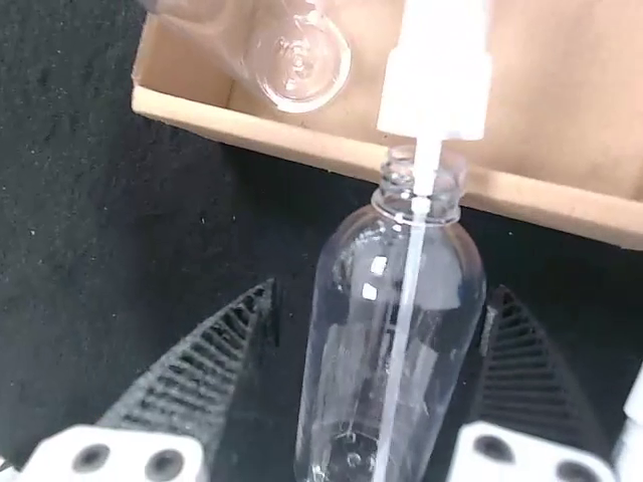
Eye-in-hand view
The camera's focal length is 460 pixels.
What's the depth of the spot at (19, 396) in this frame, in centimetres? Roughly 21.8 centimetres.
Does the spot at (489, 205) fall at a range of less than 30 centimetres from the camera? yes
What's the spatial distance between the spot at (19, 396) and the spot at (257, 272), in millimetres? Around 138 millimetres.
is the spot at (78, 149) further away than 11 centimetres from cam yes
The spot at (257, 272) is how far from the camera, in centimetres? About 18.3 centimetres from the camera.
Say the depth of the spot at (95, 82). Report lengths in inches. It's 8.1 inches away.
